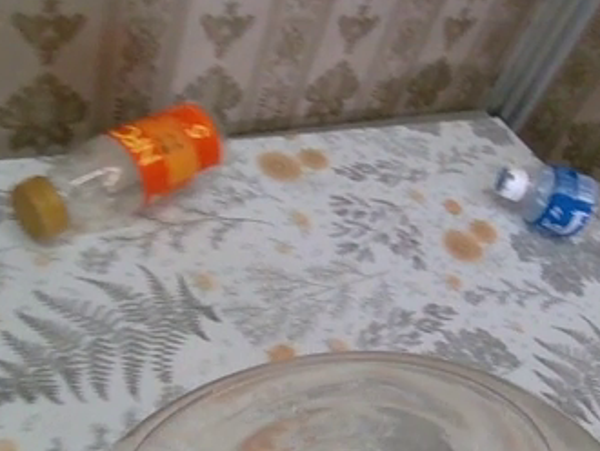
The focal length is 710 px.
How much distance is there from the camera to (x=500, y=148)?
0.800m

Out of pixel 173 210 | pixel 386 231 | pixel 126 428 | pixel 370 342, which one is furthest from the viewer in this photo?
pixel 386 231

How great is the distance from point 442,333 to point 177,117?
10.32 inches

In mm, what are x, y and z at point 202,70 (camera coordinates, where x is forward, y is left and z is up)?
(618, 80, 129)

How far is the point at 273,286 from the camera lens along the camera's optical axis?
0.536 m

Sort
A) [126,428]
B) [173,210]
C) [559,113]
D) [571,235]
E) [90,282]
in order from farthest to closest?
1. [559,113]
2. [571,235]
3. [173,210]
4. [90,282]
5. [126,428]

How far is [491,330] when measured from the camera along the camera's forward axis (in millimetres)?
575

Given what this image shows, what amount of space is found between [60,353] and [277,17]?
33.6 cm

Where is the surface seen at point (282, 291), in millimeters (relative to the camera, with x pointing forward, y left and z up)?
(535, 12, -51)

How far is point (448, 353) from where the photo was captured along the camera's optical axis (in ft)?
1.773

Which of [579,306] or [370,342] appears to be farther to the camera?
[579,306]

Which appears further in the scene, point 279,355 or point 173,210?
point 173,210

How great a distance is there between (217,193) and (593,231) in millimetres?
383

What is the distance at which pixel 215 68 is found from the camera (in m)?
0.623

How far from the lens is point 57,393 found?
41.9 centimetres

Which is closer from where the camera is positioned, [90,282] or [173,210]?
[90,282]

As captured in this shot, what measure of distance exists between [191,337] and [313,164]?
0.244 m

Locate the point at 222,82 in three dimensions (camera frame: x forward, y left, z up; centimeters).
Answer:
(64.0, 6.6, 12.3)

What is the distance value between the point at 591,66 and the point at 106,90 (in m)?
0.545

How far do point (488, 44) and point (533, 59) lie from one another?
2.96 inches

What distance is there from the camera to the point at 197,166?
546mm

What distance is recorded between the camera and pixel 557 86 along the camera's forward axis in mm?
850

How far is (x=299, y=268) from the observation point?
55.9cm
